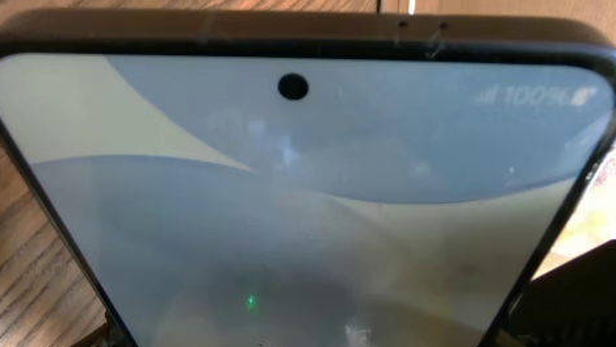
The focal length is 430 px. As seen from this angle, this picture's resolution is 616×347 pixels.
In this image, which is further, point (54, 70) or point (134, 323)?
point (134, 323)

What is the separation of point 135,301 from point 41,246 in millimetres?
46

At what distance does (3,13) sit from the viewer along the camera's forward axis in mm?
90

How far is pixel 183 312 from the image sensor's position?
79 mm

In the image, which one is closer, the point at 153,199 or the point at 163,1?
the point at 153,199

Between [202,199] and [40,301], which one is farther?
[40,301]

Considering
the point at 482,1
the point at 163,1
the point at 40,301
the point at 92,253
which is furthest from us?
the point at 482,1

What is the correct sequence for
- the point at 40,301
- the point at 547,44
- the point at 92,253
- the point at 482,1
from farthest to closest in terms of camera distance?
the point at 482,1 > the point at 40,301 > the point at 92,253 > the point at 547,44

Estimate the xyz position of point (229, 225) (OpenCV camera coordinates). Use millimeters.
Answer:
(-12, 8, 65)

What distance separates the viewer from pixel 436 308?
0.074 metres

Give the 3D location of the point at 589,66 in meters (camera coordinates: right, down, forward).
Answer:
(0.033, -0.012, 0.049)

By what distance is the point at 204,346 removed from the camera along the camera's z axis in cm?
8.5

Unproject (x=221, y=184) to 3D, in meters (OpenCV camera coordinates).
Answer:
(-0.012, 0.002, 0.061)

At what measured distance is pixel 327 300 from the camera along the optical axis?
2.97 inches

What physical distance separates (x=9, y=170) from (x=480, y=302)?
102mm

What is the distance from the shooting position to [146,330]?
0.270 feet

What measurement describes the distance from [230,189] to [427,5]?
0.667 metres

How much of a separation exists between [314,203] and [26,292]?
0.286 feet

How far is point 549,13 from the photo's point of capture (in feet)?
2.433

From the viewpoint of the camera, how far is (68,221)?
0.066 m

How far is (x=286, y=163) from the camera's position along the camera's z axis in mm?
58

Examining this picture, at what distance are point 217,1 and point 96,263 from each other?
11.7cm
